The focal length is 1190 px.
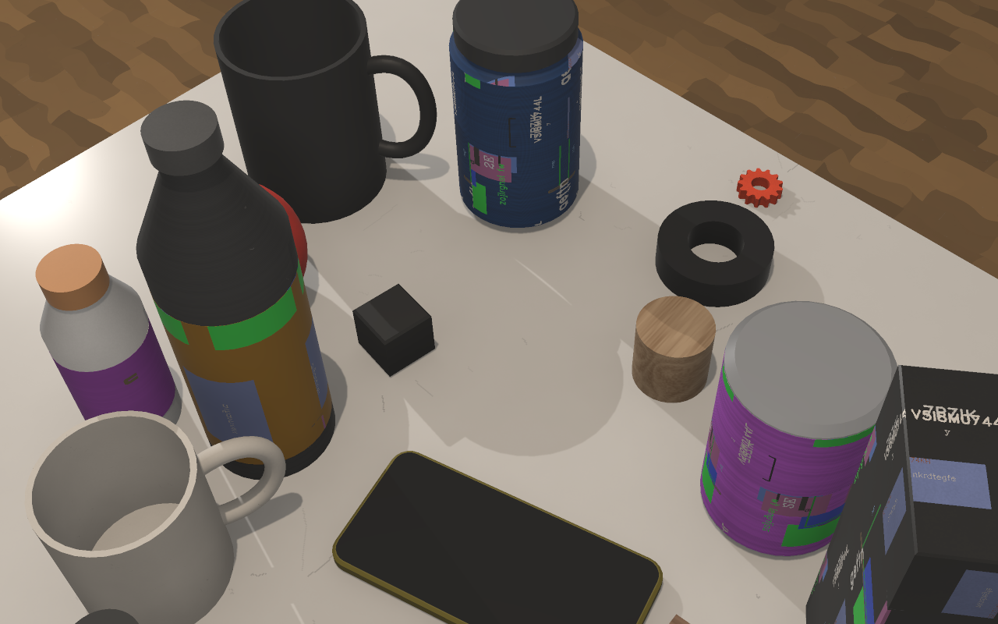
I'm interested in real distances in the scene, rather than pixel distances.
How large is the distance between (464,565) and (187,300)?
18.2 cm

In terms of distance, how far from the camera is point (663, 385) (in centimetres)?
61.9

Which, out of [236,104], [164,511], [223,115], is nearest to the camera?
[164,511]

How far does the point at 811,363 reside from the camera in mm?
508

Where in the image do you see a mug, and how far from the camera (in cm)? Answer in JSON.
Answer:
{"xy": [130, 498], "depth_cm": 58.4}

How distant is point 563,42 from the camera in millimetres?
619

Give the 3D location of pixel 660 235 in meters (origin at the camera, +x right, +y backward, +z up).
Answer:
(0.092, -0.681, 0.044)

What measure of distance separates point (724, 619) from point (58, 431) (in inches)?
14.03

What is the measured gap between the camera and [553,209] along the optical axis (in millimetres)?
703

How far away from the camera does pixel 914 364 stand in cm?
64.2

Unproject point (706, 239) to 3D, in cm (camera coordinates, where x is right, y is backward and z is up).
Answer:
(12.3, -69.9, 4.3)

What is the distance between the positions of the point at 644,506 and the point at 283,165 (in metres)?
0.285

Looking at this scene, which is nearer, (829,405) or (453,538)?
(829,405)

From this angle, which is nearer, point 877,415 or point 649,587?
point 877,415

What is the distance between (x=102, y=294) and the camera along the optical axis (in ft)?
1.807

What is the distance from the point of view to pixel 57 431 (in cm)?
62.9

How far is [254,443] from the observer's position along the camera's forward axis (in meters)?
0.541

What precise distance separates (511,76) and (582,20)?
1.465 m
